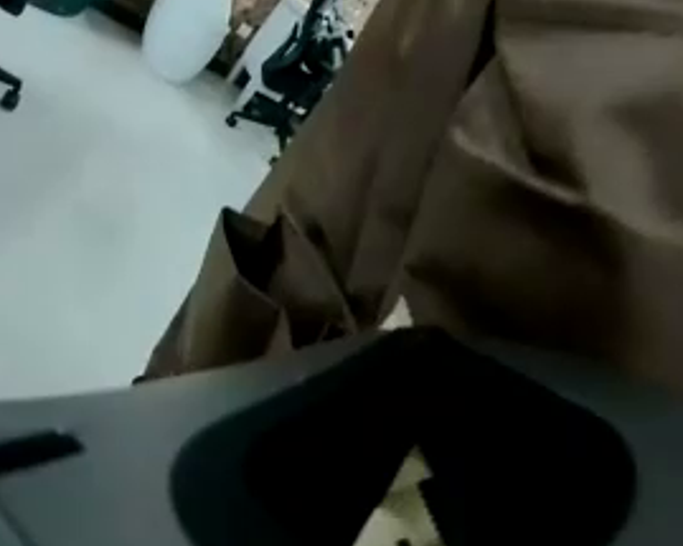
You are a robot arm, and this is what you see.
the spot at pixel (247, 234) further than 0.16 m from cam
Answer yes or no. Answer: Yes.
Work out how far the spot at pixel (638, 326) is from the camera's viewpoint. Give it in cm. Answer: Around 6.4 cm.
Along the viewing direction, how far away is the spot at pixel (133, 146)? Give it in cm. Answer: Around 145.8 cm.
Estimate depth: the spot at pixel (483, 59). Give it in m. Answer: Around 0.094 m.
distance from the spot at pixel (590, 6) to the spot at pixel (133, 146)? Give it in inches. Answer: Around 67.6 in.
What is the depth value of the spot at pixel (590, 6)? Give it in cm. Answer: Around 6.0 cm.
